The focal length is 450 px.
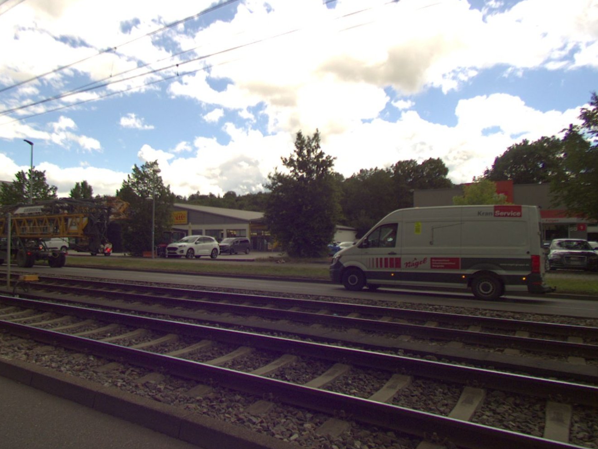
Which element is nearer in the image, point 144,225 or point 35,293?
point 35,293

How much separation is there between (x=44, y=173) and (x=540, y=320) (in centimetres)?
4560

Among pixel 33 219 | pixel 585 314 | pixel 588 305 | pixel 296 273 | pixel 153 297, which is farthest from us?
pixel 33 219

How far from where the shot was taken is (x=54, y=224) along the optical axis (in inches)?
893

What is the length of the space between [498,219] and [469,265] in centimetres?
137

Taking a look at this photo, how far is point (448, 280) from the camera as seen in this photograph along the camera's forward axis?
12953 mm

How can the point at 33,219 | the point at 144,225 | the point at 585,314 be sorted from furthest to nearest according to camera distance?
1. the point at 144,225
2. the point at 33,219
3. the point at 585,314

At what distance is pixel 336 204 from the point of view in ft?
87.8

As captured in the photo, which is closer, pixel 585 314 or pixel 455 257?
pixel 585 314

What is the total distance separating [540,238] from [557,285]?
1168 millimetres

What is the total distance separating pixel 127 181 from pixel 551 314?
3060 cm

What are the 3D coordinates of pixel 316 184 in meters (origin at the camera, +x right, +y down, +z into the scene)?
(0.93, -2.26, 26.88)

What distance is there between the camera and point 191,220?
6628 centimetres

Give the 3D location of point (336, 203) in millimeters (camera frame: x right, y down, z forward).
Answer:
(2133, -1233, 27137)

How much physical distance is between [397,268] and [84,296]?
8.66 m

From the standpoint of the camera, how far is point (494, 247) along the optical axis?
12.6m

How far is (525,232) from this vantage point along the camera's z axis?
12.3 m

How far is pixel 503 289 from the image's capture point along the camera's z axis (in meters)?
12.6

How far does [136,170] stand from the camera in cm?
3408

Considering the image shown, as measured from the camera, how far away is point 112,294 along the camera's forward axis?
465 inches

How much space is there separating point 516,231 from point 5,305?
12.2 metres

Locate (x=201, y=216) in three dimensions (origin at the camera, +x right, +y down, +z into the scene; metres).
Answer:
(-14.38, -1.19, 65.47)
